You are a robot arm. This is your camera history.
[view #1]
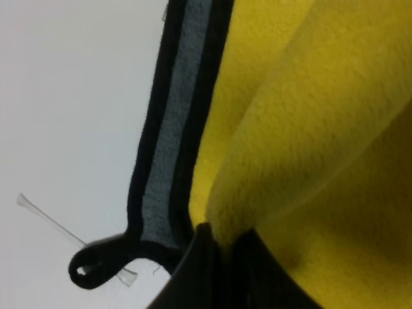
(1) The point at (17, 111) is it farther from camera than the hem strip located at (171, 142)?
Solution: Yes
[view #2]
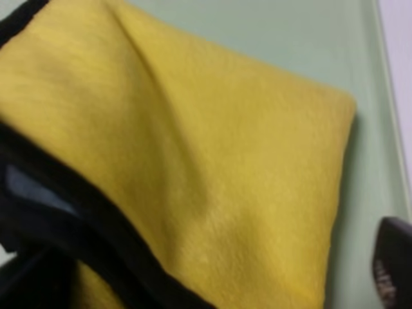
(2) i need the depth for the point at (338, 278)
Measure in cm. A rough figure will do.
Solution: Roughly 19 centimetres
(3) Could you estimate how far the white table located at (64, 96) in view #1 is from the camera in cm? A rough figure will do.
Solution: Roughly 21 centimetres
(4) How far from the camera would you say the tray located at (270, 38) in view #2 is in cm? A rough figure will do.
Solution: Roughly 22 centimetres
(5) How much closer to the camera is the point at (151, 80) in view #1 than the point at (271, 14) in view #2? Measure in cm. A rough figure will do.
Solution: 3 centimetres
